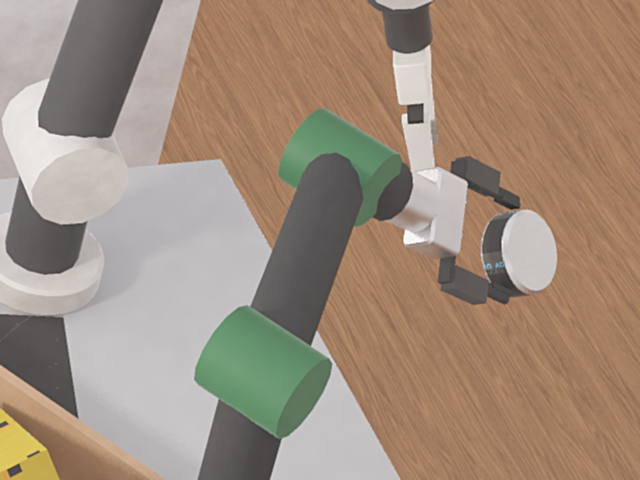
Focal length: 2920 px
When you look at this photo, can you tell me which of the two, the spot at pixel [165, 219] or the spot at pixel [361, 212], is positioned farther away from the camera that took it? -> spot at pixel [165, 219]
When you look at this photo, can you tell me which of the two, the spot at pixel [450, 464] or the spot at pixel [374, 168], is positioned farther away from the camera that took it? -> spot at pixel [450, 464]
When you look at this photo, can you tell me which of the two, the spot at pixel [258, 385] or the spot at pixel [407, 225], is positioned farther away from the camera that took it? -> spot at pixel [407, 225]
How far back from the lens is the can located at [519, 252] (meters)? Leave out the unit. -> 2.87
